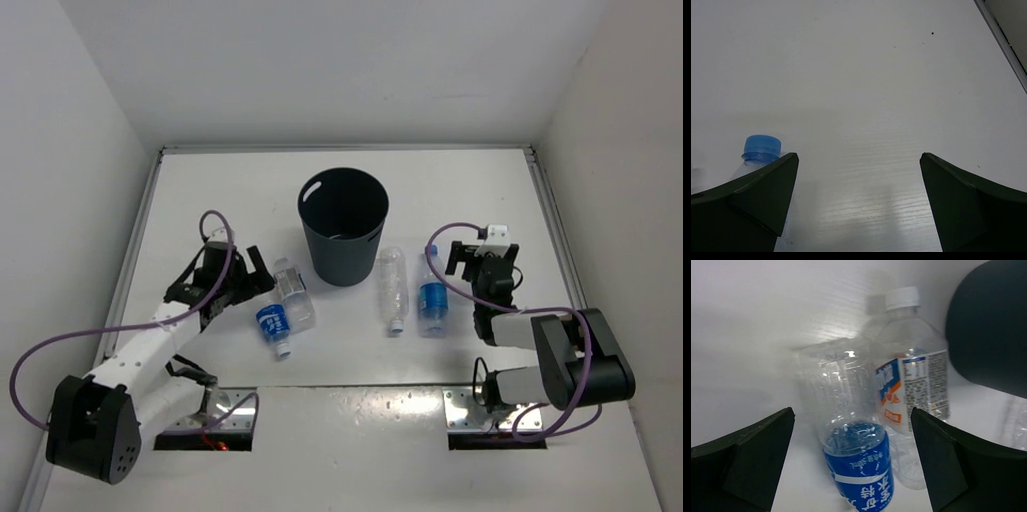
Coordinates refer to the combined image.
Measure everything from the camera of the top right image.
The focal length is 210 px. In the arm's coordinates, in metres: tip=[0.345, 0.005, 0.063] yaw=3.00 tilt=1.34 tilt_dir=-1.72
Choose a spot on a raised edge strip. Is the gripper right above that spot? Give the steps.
Raised edge strip: pixel (1006, 42)
Spot straight below the gripper: (859, 183)
Offset right in the image ≈ 0.243 m
Offset up in the image ≈ 0.228 m
Image right, in the arm's axes = (cos(yaw), sin(yaw)) = (cos(3.00), sin(3.00)) = (-0.990, 0.141)
Image up, in the arm's axes = (-sin(yaw), cos(yaw)) = (-0.141, -0.990)
Move = offset right × image right + offset up × image up = 0.243 × (-0.990, 0.141) + 0.228 × (-0.141, -0.990) = (-0.273, -0.191) m
Target = tip + move = (0.345, 0.005) + (-0.273, -0.191) = (0.072, -0.186) m
Length of the move = √((-0.273)² + (-0.191)²) = 0.333 m
Lined up (within 0.02 m)? 0.333 ≥ 0.02, so no
